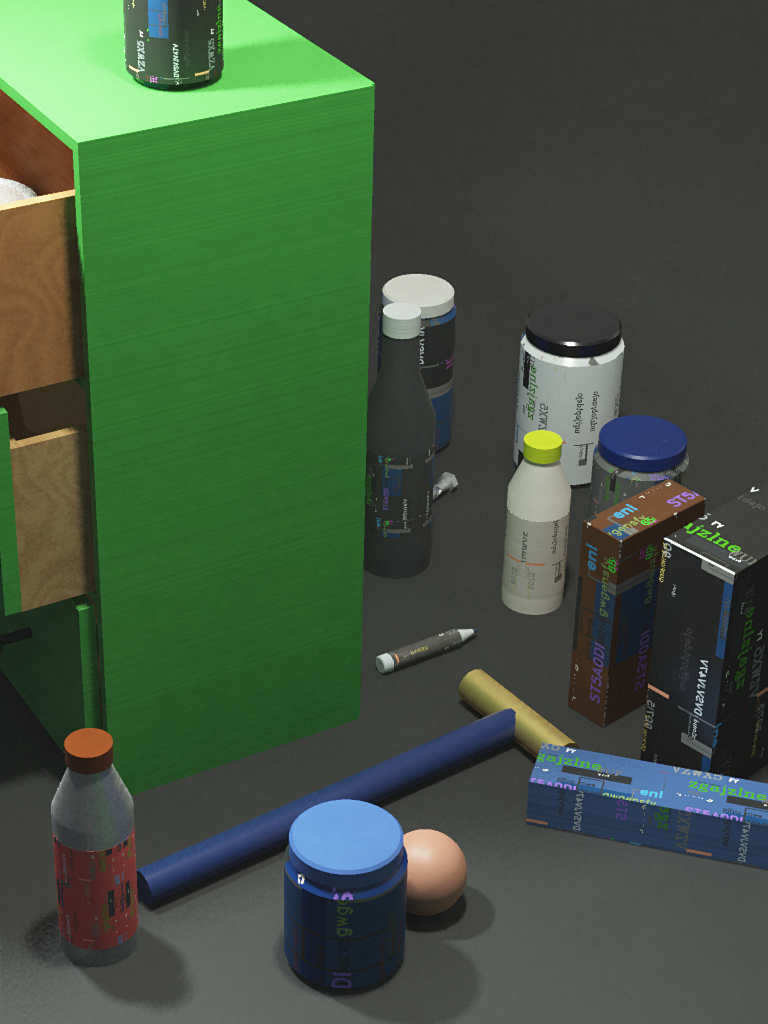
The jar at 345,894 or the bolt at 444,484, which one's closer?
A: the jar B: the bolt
A
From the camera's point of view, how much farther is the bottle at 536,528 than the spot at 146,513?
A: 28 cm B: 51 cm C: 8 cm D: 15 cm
A
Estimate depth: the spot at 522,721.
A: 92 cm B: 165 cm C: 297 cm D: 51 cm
B
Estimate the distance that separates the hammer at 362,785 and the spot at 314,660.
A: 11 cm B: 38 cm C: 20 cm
A
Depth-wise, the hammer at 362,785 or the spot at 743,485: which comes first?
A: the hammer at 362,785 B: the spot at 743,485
A
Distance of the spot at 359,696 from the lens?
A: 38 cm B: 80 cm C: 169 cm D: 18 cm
C
